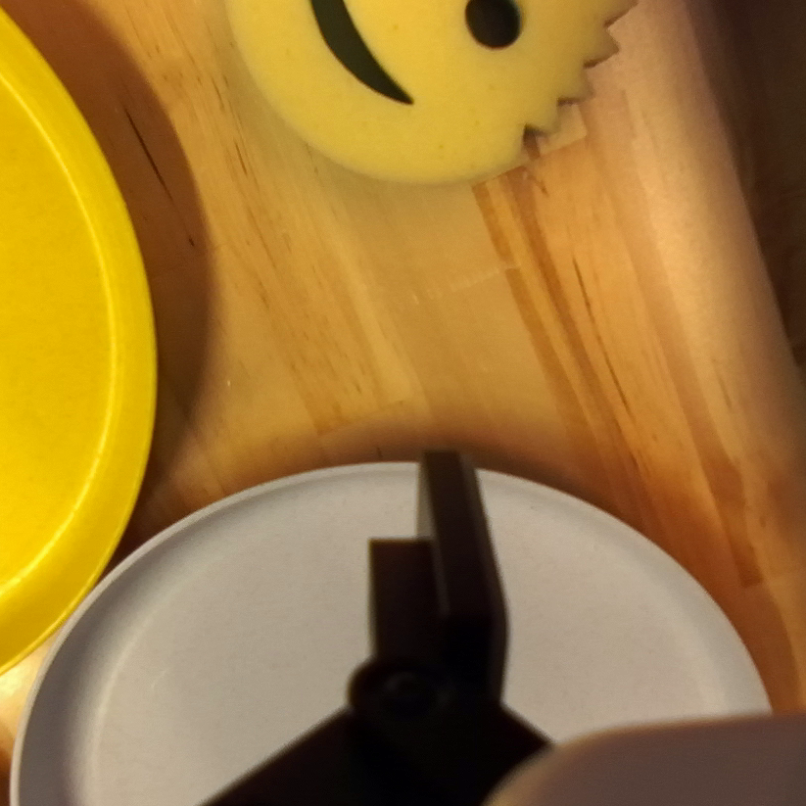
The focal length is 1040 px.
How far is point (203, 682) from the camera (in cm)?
34.7
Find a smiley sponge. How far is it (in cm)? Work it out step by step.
Location: (413, 75)
Opposite edges: (259, 84), (586, 84)
Size in the image = 586 − 259 = 327 px
Physical size ≈ 9.0 cm
Depth = focal length × physical size / size in the image = 1040 × 9.0 / 327 = 28.6 cm
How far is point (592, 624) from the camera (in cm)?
33.9
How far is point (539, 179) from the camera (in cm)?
29.4
